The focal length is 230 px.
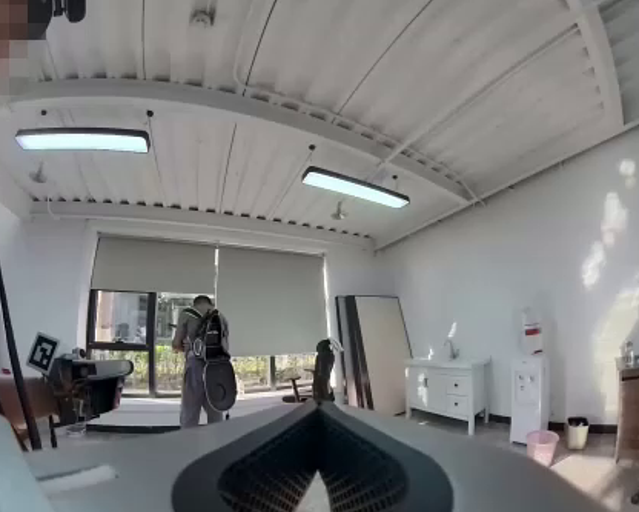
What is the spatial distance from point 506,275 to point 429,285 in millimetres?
1170

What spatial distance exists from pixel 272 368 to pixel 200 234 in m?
2.231

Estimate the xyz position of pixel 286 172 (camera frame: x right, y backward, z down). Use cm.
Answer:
(-36.3, -253.4, -92.0)

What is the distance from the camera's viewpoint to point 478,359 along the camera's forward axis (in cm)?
236.4

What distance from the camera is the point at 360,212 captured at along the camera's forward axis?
11.359 ft

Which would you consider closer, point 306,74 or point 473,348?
point 306,74

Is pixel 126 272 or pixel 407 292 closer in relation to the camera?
pixel 126 272

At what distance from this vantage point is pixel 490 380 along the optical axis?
2167mm

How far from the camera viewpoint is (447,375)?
227.6 cm

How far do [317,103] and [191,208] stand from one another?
7.418 ft

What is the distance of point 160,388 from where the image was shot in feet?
8.152

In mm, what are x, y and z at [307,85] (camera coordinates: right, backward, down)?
(-86, -1544, -1253)

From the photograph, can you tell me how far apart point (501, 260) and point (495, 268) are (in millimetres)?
120

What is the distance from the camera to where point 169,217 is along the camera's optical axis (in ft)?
9.578

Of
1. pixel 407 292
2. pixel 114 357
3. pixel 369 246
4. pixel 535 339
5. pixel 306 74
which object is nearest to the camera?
pixel 306 74

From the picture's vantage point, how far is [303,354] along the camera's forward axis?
11.158 ft

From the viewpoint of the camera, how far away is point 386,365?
3094mm

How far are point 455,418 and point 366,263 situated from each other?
2.918 meters

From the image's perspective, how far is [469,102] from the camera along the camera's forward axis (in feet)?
5.191

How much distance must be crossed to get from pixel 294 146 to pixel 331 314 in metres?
2.577

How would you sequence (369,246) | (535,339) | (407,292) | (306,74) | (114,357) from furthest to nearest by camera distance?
(369,246) > (407,292) > (114,357) > (535,339) > (306,74)

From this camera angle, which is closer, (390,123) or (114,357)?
(390,123)

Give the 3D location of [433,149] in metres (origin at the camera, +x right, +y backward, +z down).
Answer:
(1.139, -2.152, -1.097)
